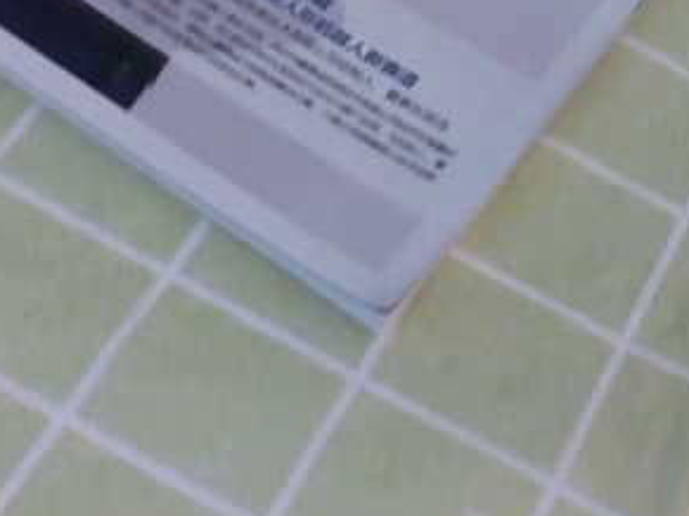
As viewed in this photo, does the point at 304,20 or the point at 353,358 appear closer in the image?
the point at 353,358

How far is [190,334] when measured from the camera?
317mm

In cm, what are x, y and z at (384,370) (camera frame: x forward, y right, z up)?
(31.9, 0.9, -2.5)

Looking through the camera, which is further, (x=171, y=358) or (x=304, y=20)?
(x=304, y=20)

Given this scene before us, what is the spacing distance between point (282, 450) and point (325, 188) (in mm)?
64

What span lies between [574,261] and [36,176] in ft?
0.41

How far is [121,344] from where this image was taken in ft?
1.03

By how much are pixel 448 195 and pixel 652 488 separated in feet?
0.27

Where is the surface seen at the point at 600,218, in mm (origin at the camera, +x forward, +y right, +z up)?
(344, 62, 9)

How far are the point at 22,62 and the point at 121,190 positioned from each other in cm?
4.1

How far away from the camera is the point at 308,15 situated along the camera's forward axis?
1.181 feet

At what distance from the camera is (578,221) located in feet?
1.13

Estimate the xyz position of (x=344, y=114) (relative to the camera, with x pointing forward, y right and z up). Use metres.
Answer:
(0.347, 0.000, 0.035)

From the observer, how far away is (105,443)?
0.998 feet

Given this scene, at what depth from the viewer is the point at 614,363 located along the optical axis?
1.072 feet

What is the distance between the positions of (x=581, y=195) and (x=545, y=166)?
11 mm

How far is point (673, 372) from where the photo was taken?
327mm

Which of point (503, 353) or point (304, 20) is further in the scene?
point (304, 20)

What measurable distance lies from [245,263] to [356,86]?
0.06 meters

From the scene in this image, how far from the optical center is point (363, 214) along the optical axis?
0.33m

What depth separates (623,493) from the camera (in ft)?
1.02
